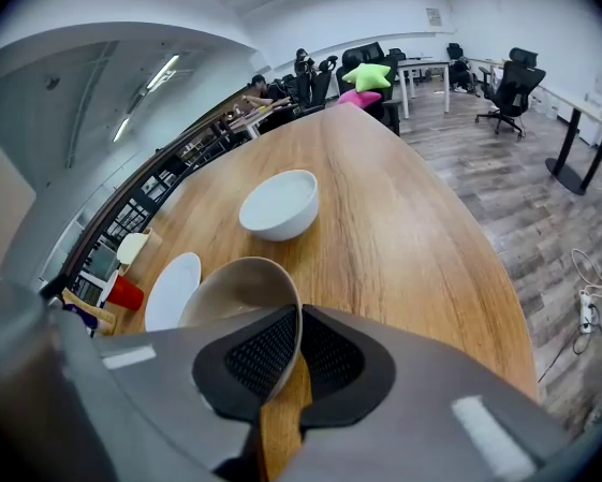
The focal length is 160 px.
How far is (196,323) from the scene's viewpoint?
122 millimetres

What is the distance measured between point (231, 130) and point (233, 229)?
1.869 meters

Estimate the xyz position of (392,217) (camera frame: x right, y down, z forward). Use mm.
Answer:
(99, -25, 162)

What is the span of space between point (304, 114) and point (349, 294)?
119.6 cm

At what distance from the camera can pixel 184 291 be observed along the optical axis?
222 millimetres

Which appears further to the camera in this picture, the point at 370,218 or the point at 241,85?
the point at 241,85

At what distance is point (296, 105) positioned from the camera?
1.206 meters

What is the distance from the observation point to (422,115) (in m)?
1.671

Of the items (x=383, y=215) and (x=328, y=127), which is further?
(x=328, y=127)

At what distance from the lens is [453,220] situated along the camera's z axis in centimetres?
12.8

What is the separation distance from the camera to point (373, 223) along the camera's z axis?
0.547 feet

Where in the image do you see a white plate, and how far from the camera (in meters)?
[172, 289], 0.236 meters

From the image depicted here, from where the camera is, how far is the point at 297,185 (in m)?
0.205

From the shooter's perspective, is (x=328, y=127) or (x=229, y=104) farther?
(x=229, y=104)

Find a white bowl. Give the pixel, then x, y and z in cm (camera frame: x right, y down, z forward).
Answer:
(278, 204), at (-3.0, -4.9, 21.2)

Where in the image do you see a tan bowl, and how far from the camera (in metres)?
(240,289), 0.133 metres

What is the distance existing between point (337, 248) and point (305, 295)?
0.191 ft

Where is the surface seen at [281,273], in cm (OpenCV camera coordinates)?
(-1.4, 2.3, 11.6)

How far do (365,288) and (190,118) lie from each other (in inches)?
259.73

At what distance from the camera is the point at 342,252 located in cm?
16.3
